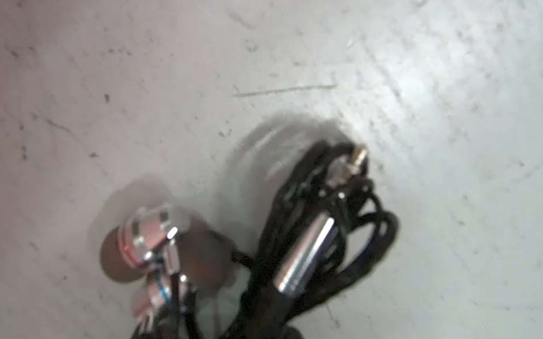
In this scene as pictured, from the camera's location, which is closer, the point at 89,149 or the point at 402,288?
the point at 89,149

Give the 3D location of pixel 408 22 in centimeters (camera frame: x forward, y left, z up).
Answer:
(7.9, -2.7, 2.8)

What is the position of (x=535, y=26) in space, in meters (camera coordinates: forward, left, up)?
(0.083, -0.053, 0.028)

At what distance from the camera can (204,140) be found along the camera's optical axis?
8.3cm

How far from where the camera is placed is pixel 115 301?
0.094 metres

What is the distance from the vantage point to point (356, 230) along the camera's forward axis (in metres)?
0.091

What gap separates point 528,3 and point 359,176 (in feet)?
0.151

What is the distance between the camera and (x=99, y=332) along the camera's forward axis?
0.318 feet

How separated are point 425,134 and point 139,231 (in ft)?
0.210

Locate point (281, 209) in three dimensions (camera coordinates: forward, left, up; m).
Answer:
(0.086, -0.002, -0.008)

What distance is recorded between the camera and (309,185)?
8.5cm

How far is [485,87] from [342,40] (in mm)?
32

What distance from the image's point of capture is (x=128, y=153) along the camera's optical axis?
8.2 cm

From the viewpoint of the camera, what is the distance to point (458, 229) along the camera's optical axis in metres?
0.098

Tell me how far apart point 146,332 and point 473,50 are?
8.7 centimetres

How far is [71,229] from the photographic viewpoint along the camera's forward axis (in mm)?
86

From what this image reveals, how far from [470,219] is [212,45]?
6.9 centimetres

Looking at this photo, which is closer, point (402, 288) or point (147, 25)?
point (147, 25)

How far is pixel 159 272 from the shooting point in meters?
0.081

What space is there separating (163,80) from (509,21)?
0.071m

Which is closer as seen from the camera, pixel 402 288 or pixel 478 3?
pixel 478 3
